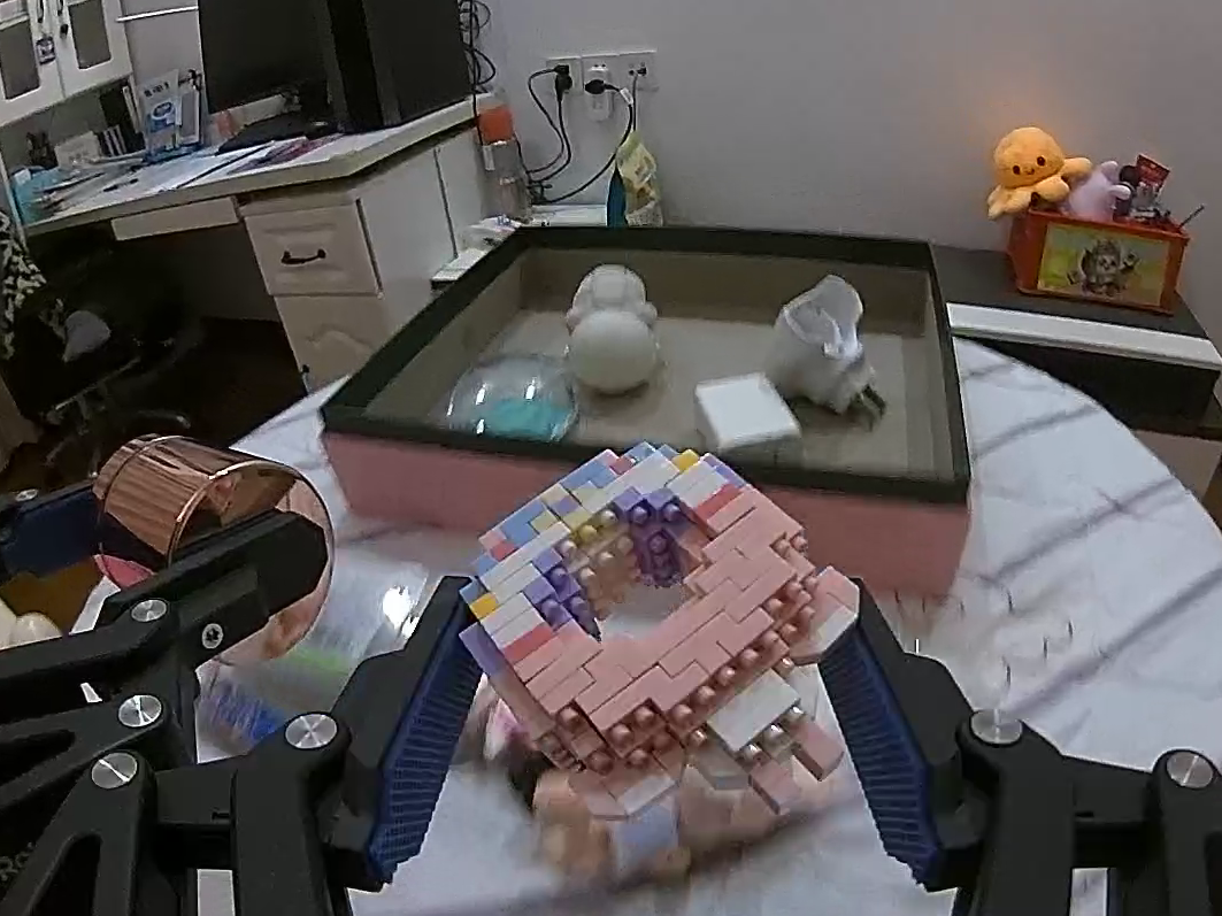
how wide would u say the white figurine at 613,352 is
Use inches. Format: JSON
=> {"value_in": 1.7}
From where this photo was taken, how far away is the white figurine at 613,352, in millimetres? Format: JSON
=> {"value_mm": 360}
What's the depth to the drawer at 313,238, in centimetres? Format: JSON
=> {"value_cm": 111.4}
